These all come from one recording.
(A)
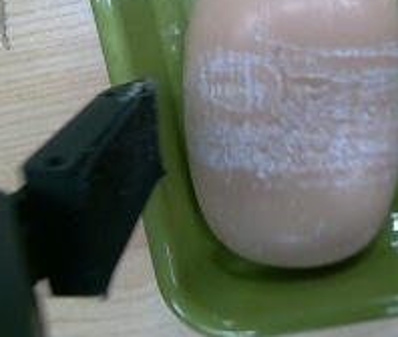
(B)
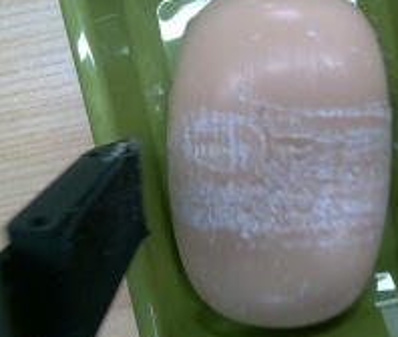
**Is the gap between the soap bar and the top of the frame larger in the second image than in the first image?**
yes

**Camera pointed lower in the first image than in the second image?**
yes

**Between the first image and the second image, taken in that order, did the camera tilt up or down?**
up

